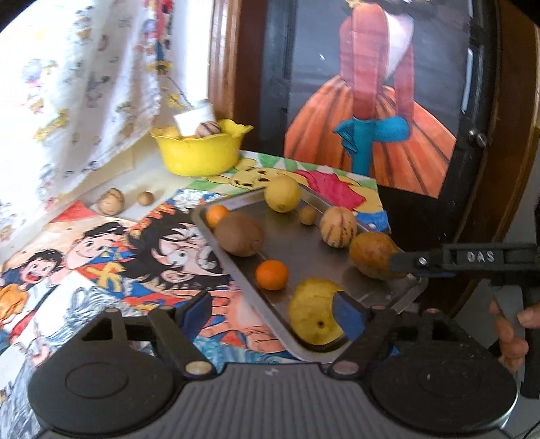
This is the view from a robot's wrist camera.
Q: Looking at the gripper camera image, is the round yellow lemon wider than 20 mm? True or false?
A: True
Q: To get to the yellow bowl at (x=199, y=150), does the metal tray at (x=304, y=250) need to travel up or down in the frame?
A: Up
Q: To put the brown kiwi where the striped pale melon-like fruit at (x=338, y=227) is, should it go right or left in the photo?
A: Right
Q: Would carrying the bumpy yellow fruit at (x=312, y=311) to the brown kiwi move it farther from the camera or closer to the camera?
A: Farther
